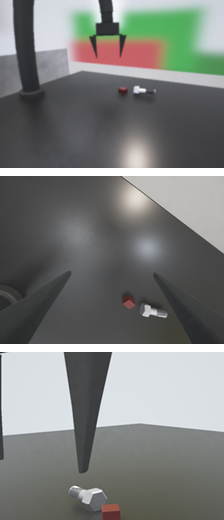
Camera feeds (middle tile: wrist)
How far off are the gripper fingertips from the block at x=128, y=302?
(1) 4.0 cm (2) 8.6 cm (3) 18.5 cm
3
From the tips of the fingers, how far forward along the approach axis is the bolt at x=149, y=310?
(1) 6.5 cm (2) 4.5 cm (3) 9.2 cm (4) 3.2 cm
3
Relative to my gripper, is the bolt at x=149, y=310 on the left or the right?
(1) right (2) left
1
